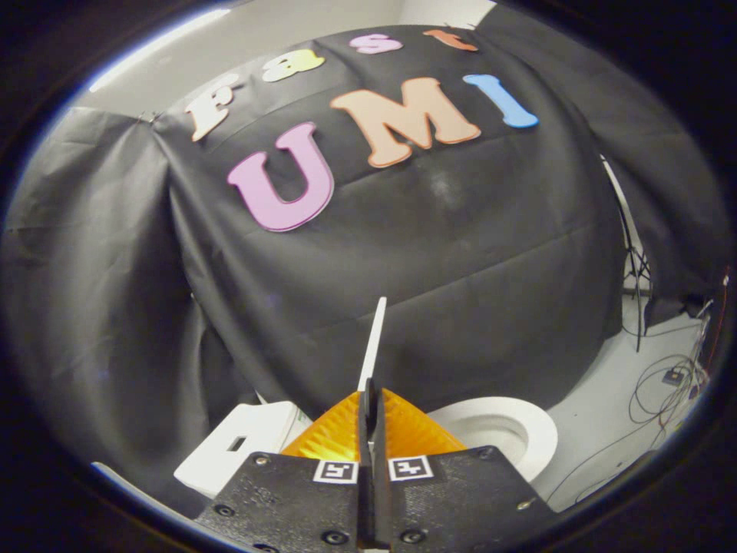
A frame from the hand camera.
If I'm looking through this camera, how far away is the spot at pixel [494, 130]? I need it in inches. 20.1
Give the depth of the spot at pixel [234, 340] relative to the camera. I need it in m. 0.568
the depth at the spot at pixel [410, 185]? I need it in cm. 54.6
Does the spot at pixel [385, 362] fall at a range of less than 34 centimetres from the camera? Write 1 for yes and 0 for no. 0
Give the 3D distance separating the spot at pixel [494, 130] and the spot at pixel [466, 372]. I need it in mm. 770
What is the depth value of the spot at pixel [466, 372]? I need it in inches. 22.0
